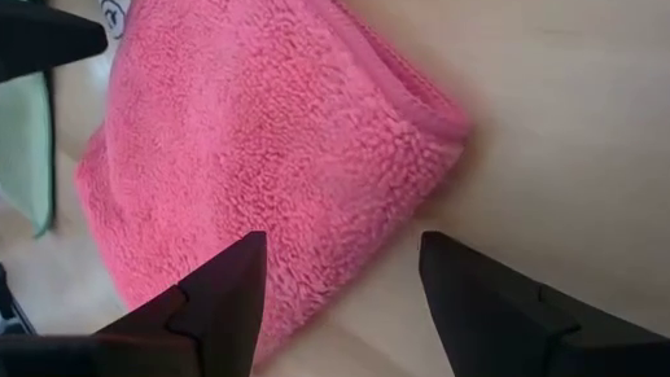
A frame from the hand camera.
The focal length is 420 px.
Q1. What is the distance between the camera and the surface at (310, 271)?
A1. The distance from the camera to the surface at (310, 271) is 13.8 cm.

Q2. What distance is the surface at (621, 169) from the camera at?
A2. In camera coordinates, the surface at (621, 169) has a depth of 9.7 cm.

Q3. Relative to the camera, is the surface at (328, 281) nearer than the surface at (623, 150)? Answer yes or no.
A3. No.

Q4. How far do you reckon the surface at (468, 84) is from the surface at (623, 150)?
A4. The estimated distance from the surface at (623, 150) to the surface at (468, 84) is 3.9 cm.

Q5. Checking: how far is the surface at (379, 360) from my camera right now?
A5. The camera depth at the surface at (379, 360) is 14.6 cm.

Q6. depth from camera for the surface at (288, 369)
A6. In camera coordinates, the surface at (288, 369) has a depth of 17.5 cm.

Q7. is the camera less than 20 cm away from the surface at (468, 84)
Answer yes or no.
A7. Yes.

